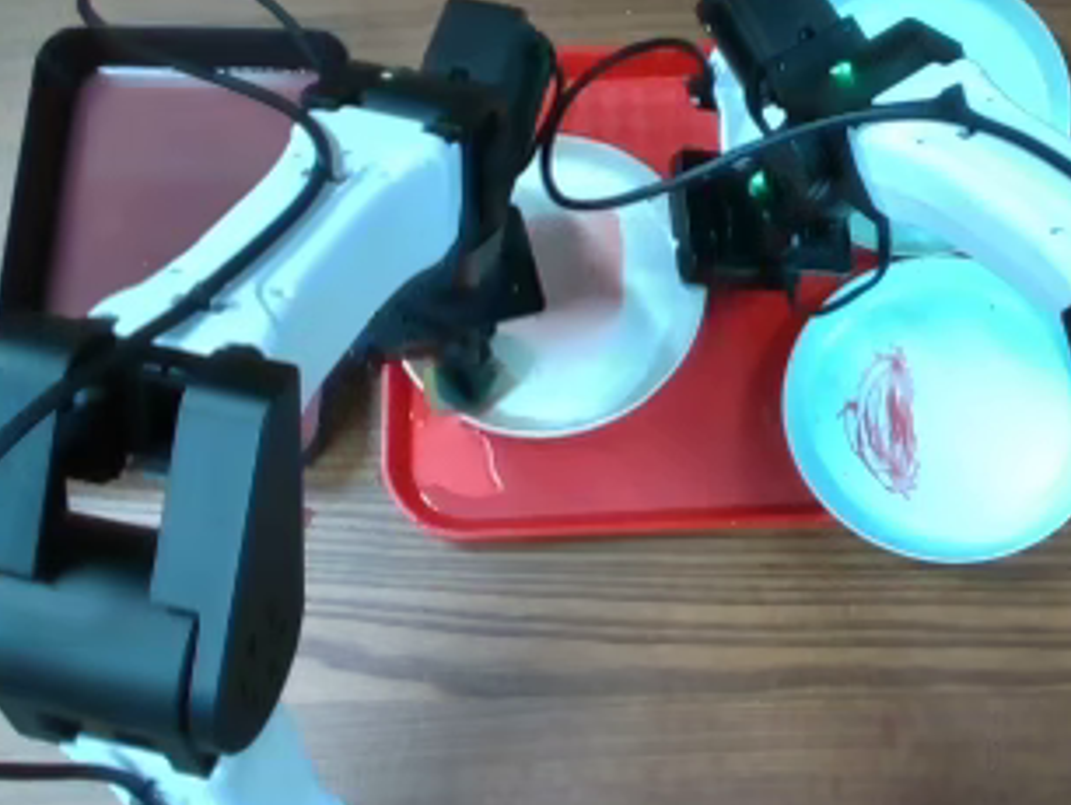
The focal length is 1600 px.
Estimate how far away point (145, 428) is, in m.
0.50
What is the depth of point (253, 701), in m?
0.49
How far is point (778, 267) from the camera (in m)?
0.85
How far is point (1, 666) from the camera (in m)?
0.47
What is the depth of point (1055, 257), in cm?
56.2
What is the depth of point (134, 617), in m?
0.47
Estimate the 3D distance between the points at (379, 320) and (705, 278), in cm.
16.8
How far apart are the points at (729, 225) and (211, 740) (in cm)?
43.3
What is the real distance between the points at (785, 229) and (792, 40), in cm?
10.7
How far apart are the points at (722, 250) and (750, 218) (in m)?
0.02
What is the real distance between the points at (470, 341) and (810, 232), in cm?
18.6
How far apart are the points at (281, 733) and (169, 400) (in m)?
0.17
